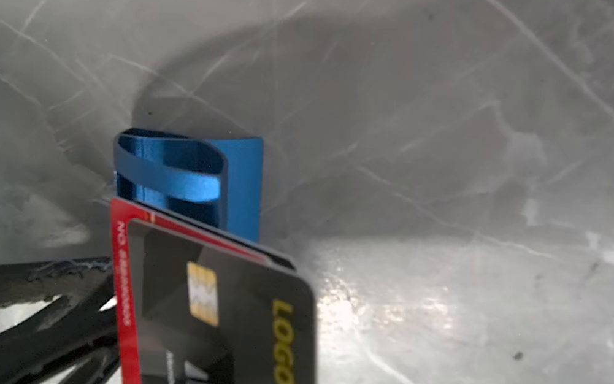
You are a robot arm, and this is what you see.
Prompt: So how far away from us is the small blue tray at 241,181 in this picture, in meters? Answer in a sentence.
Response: The camera is separated from the small blue tray at 241,181 by 0.126 m.

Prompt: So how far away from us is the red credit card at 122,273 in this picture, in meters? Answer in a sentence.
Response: The camera is separated from the red credit card at 122,273 by 0.098 m.

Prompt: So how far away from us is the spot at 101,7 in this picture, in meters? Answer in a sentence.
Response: The camera is separated from the spot at 101,7 by 0.121 m.

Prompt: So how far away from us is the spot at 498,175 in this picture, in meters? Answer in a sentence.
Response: The camera is separated from the spot at 498,175 by 0.134 m.

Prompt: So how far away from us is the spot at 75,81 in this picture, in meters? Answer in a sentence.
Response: The camera is separated from the spot at 75,81 by 0.127 m.

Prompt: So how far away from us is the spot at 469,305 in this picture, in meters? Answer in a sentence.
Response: The camera is separated from the spot at 469,305 by 0.144 m.

